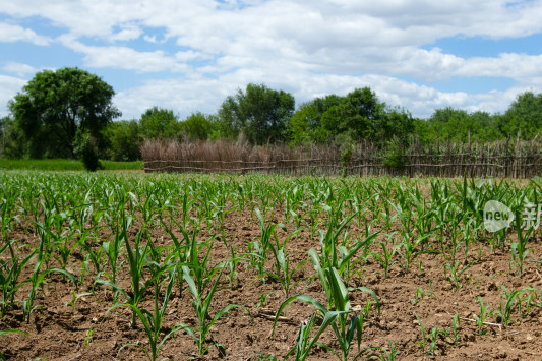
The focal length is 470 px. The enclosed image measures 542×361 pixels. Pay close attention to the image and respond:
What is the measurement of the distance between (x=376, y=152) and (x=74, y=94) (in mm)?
40596

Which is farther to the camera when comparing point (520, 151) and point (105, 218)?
point (520, 151)

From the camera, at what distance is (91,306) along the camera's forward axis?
2.78 meters

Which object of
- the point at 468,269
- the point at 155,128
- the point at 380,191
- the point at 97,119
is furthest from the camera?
the point at 155,128

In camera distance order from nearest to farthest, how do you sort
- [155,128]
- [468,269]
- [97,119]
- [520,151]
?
[468,269] → [520,151] → [97,119] → [155,128]

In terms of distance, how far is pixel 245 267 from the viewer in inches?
133

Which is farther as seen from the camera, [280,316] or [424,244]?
[424,244]

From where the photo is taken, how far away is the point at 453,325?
7.22 ft

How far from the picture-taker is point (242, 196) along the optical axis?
18.0ft

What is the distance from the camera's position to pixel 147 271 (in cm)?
339

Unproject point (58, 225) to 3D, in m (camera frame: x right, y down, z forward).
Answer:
(-1.64, 0.35, 3.77)

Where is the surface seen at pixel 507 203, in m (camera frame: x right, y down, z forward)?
(2.00, 0.20, 3.86)

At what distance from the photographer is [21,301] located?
99.7 inches

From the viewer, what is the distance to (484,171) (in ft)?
47.3

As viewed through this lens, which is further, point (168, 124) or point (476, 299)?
point (168, 124)

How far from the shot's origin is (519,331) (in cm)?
227

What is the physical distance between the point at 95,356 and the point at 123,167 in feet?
125

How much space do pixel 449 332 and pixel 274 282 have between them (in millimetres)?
1204

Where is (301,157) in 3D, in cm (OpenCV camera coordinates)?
(136, -100, 2073)

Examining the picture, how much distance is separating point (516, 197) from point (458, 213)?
0.71 metres

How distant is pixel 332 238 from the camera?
2.82 meters

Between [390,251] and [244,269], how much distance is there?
106 cm

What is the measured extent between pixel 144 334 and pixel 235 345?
1.65ft
